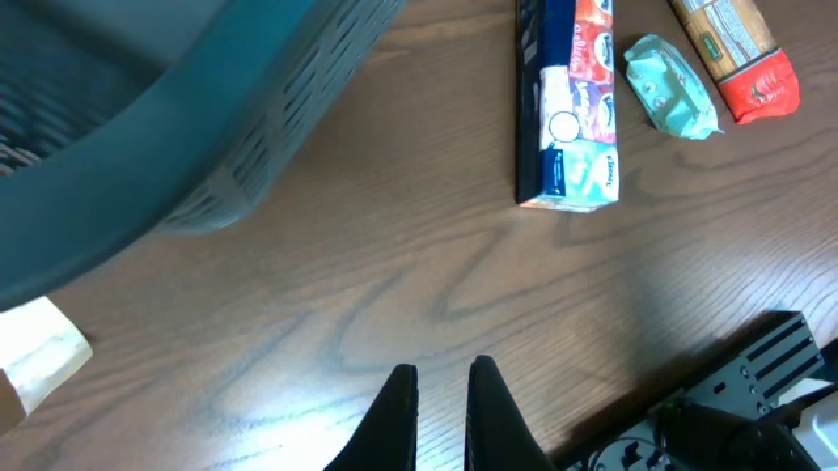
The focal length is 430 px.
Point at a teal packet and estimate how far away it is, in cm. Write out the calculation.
Location: (668, 85)
Edge pixels: (640, 39), (699, 139)
Size in the image = √((699 - 640)² + (139 - 39)²) = 116 px
Physical size ≈ 12.0 cm
Depth = focal length × physical size / size in the image = 430 × 12.0 / 116 = 44.5 cm
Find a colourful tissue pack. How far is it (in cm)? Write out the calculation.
Location: (568, 169)
Edge pixels: (519, 105), (614, 105)
Size in the image = 614 - 519 = 95 px
Physical size ≈ 8.2 cm
Depth = focal length × physical size / size in the image = 430 × 8.2 / 95 = 37.1 cm
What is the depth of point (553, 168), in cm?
35.0
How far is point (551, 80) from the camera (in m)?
0.358
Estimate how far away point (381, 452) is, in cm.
5.9
